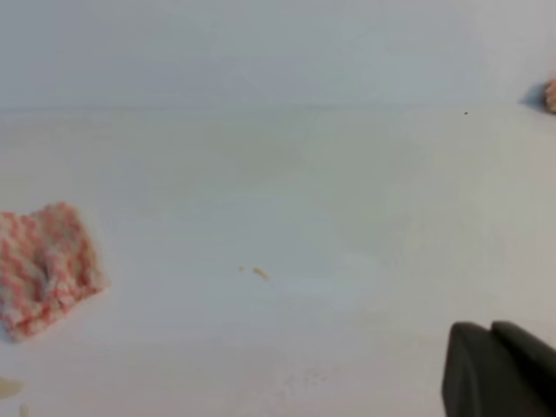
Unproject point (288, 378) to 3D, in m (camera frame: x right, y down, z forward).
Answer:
(0.012, 0.092, 0.315)

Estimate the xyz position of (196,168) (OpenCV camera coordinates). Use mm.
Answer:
(-68, -53, 499)

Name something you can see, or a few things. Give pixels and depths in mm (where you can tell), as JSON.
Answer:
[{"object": "pale tan coffee stain", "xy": [9, 387]}, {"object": "rag", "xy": [46, 265], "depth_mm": 371}, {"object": "small tan fleck", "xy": [260, 272], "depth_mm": 388}]

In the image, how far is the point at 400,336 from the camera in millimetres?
343

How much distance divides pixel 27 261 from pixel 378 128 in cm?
37.3

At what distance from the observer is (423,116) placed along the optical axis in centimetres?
59.3

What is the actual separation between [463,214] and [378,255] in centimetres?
9.9

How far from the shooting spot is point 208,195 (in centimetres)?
46.4

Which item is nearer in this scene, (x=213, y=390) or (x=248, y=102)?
(x=213, y=390)

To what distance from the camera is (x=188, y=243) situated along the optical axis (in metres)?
0.411

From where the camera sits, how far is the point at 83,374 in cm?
31.4

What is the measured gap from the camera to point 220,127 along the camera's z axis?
56.4 centimetres

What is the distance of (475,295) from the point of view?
0.374 m

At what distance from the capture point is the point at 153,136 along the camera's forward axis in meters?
0.543

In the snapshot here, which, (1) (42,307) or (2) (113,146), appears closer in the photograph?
(1) (42,307)

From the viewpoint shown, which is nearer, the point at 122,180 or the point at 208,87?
the point at 122,180

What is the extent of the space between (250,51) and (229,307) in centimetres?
30.6

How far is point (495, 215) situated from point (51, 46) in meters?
0.453
